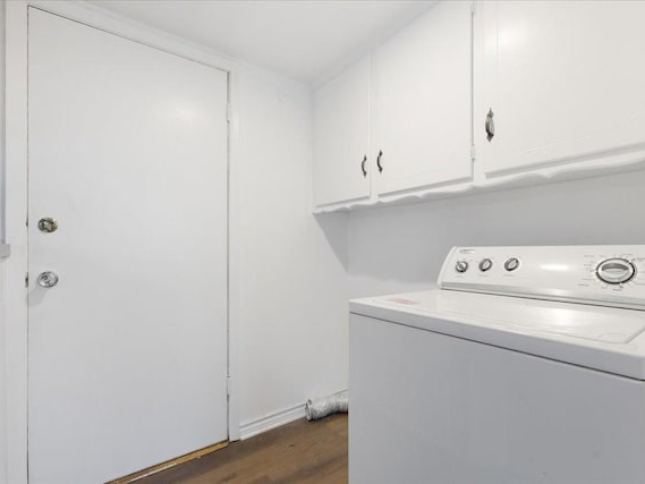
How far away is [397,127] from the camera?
1.48m

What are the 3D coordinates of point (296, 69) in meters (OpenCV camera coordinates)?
(-0.16, -1.02, 1.88)

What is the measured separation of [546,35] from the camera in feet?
3.26

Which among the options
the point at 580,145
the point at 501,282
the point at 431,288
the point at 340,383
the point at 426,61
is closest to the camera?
the point at 580,145

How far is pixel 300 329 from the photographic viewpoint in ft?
6.60

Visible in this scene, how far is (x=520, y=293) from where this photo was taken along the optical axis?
1.06 m

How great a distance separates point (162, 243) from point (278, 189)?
0.71 meters

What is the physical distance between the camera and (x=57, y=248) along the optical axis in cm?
131

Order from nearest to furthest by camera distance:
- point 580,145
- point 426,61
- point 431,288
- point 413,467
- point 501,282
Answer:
1. point 413,467
2. point 580,145
3. point 501,282
4. point 426,61
5. point 431,288

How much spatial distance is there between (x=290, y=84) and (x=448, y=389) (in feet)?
6.20

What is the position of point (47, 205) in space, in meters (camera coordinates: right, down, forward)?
(-1.13, -0.15, 1.29)

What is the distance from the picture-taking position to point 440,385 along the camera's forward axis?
719 millimetres

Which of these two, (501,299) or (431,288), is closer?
(501,299)

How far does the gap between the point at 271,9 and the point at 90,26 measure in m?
0.79

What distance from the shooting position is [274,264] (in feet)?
6.26

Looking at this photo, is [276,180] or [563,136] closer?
[563,136]

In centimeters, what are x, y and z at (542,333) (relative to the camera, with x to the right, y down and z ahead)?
(41, 17, 59)

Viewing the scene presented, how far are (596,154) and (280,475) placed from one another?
174cm

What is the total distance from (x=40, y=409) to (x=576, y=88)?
7.28 feet

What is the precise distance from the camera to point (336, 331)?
7.11 ft

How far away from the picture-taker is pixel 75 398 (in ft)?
4.37

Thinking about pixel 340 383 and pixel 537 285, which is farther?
pixel 340 383

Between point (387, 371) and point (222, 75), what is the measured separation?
1694 millimetres
